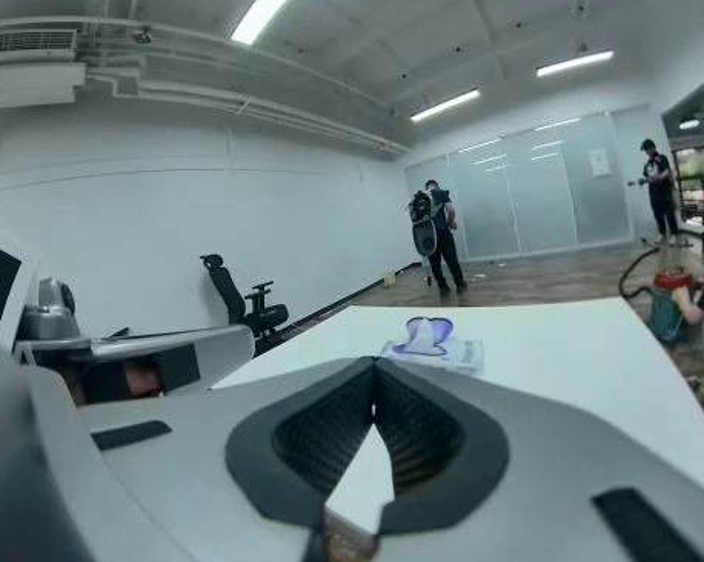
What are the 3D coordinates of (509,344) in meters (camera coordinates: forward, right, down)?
(0.403, 0.310, 0.136)

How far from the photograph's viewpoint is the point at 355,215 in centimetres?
390.5

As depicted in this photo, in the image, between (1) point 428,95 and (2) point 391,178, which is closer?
(1) point 428,95

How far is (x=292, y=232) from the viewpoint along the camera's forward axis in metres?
3.061

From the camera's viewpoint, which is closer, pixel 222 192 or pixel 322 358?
pixel 322 358

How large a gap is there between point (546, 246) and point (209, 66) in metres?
5.818

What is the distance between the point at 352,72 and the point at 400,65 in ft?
2.676

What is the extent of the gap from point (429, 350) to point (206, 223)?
2.657 metres

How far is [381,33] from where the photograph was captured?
6.522 feet

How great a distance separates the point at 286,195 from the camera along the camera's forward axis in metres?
2.995

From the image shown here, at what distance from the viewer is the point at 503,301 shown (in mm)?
2171

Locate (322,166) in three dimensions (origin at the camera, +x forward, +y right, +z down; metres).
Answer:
(3.438, -0.509, -1.823)

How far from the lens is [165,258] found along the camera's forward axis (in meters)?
2.010

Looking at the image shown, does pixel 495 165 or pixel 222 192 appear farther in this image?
pixel 495 165

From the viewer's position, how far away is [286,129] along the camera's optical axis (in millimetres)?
2965

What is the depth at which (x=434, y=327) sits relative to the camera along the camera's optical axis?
1.636 ft

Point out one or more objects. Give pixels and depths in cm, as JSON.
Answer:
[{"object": "pack", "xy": [432, 346], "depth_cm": 44.0}]

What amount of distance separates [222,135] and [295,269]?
1.949m
